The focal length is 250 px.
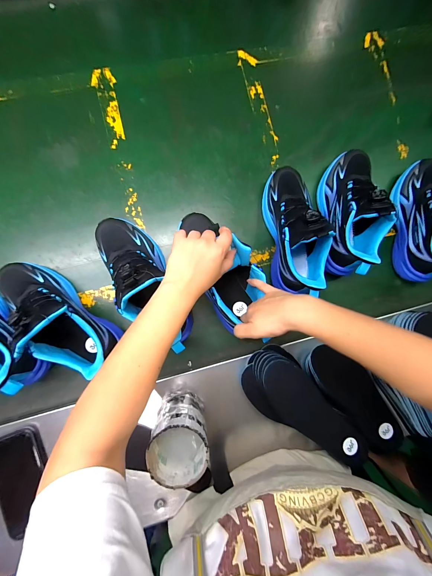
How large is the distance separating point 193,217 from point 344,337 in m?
0.309

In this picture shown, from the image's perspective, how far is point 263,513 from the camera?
0.213 meters

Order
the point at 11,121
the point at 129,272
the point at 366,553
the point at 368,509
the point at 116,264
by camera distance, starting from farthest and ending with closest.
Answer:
the point at 11,121, the point at 116,264, the point at 129,272, the point at 368,509, the point at 366,553

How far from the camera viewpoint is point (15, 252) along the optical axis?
0.452 m

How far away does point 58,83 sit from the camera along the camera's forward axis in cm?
47.4

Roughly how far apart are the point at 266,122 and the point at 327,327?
0.454 m

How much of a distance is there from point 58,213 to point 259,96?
466mm

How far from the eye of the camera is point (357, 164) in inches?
18.88

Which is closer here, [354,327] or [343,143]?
[354,327]

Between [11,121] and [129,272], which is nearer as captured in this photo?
[129,272]

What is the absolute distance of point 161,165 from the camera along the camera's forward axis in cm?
48.6

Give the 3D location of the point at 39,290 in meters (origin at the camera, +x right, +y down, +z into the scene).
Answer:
(-0.273, 0.004, 0.382)

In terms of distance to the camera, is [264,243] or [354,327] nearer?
[354,327]

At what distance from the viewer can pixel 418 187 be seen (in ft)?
1.579

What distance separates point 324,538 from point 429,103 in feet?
2.562

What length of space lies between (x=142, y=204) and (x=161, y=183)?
0.056 meters

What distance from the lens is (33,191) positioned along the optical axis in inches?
18.32

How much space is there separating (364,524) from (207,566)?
125 millimetres

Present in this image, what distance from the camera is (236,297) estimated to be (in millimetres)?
457

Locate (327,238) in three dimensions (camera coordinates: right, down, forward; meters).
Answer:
(0.184, -0.082, 0.407)

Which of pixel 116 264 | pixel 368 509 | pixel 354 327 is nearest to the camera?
pixel 368 509

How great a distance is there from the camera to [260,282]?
38.6 centimetres

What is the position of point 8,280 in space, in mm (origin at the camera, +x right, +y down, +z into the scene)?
(-333, -13, 397)
